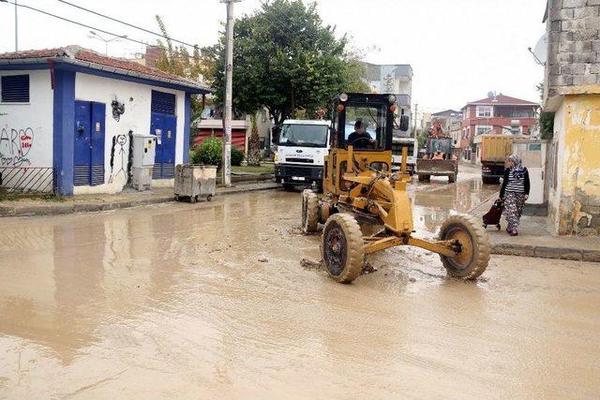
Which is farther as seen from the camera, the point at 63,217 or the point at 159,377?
the point at 63,217

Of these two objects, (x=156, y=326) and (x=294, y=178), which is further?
(x=294, y=178)

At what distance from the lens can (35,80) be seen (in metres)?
15.2

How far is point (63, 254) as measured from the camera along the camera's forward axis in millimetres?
8492

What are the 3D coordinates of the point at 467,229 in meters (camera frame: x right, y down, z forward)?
(2.19, 0.39, 7.49)

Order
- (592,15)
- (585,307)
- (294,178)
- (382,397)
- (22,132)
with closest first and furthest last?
(382,397)
(585,307)
(592,15)
(22,132)
(294,178)

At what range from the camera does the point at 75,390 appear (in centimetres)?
393

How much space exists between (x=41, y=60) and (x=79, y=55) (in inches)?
44.2

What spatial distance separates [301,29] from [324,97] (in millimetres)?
3350

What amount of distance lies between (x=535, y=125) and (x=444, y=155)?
1121 inches

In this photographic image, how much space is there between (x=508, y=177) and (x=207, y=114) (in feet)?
127

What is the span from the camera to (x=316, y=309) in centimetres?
601

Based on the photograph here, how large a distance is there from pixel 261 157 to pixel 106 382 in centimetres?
3516

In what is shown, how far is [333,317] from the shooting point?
5.77 m

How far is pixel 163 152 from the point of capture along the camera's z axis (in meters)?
19.6

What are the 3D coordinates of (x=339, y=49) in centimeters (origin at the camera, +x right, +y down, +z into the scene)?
(192, -728, 2756)

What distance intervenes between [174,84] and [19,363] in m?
15.8

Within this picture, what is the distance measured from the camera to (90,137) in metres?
16.1

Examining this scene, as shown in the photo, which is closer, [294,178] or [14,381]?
[14,381]

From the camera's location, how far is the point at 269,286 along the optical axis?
22.8 ft

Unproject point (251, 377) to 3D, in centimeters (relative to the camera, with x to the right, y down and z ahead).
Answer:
(-36, 131, 421)

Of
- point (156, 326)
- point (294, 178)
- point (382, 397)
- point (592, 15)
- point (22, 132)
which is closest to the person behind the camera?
point (382, 397)

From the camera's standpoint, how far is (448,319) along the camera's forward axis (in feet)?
19.1
